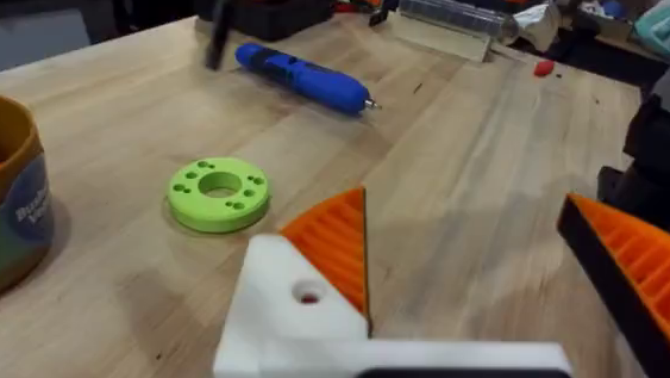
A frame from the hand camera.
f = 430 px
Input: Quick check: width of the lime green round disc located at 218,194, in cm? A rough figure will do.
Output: 8 centimeters
